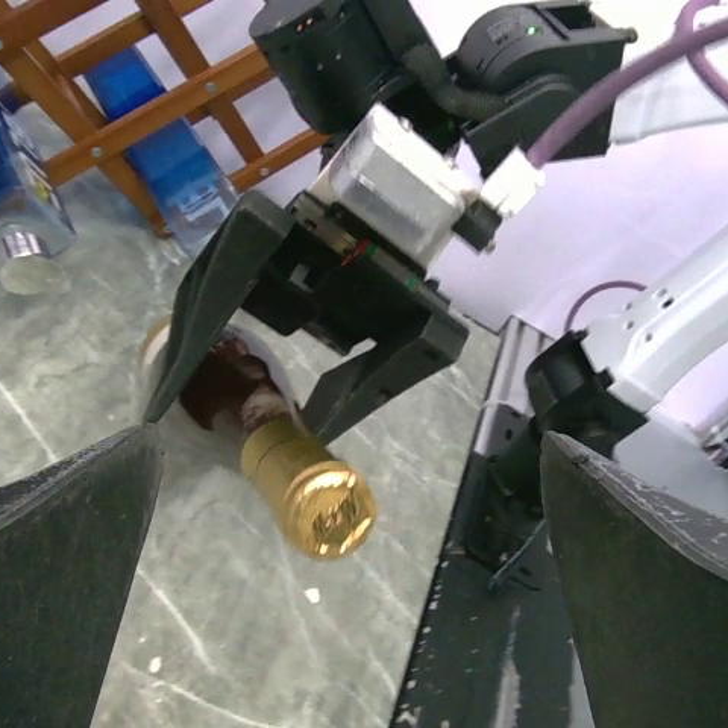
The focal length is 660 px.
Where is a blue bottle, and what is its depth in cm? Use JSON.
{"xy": [0, 203], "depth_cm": 40.7}
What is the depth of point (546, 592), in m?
0.506
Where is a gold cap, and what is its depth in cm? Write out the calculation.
Pixel: (317, 493)
Endpoints: (273, 510), (345, 463)
Size in the image = √((345 − 273)² + (510 − 463)²) = 86 px
Actual size ≈ 2.7 cm
Distance = focal length × actual size ÷ size in the image = 660 × 2.7 ÷ 86 = 20.7 cm
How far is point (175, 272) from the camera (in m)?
0.590
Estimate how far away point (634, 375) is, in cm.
45.5
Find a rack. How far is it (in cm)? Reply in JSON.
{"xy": [182, 102], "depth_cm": 52.3}
